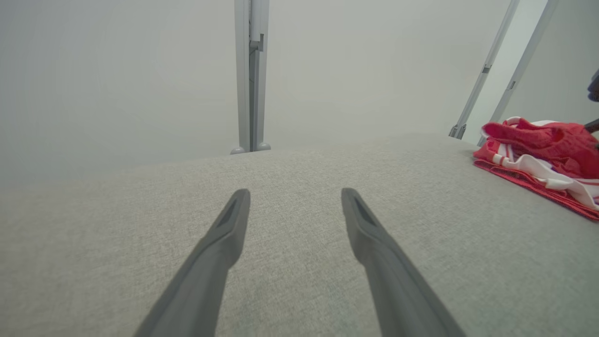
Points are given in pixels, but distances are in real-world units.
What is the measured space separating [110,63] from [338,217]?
501mm

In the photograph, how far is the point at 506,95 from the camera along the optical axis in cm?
86.7

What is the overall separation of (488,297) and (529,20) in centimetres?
109.9

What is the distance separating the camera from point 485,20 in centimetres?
78.2

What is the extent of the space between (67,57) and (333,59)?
1.852 feet

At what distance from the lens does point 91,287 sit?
0.124 metres

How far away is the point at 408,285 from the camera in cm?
6.1

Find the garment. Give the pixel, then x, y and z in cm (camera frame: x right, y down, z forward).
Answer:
(538, 144), at (31.9, -4.7, 29.1)

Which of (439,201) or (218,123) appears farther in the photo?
(218,123)

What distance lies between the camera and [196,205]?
0.635ft

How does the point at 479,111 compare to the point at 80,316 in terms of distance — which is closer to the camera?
the point at 80,316

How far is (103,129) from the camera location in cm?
44.6

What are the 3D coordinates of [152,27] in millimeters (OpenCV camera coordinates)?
(-274, -286, 415)

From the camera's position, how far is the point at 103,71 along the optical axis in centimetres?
40.7

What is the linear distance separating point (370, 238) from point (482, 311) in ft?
0.409

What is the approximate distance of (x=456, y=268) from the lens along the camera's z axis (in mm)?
162

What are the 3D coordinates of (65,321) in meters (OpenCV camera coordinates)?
(-0.117, 0.071, 0.107)

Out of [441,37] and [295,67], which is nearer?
[295,67]
